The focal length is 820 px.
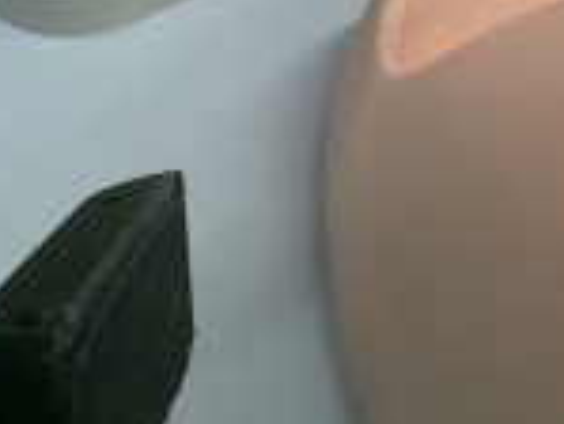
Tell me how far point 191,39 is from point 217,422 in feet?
0.30

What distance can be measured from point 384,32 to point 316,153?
0.120 feet

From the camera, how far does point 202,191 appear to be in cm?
17.2

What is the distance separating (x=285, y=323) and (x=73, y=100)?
69 millimetres

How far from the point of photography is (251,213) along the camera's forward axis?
0.17m

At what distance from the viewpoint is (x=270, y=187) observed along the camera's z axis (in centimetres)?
17.4

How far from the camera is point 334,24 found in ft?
0.66

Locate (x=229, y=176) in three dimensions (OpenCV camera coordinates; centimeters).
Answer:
(-1.1, -0.8, 17.5)

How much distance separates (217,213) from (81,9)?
5.9 centimetres

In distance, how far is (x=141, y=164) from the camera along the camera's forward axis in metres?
0.17

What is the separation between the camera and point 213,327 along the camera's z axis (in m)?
0.15

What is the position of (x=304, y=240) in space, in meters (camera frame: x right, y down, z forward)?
(0.005, 0.006, 0.167)

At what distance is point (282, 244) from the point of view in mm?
166

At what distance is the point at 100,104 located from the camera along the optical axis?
183 mm

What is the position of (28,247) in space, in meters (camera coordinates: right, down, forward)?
(-0.047, 0.007, 0.162)

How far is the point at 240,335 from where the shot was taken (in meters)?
0.15
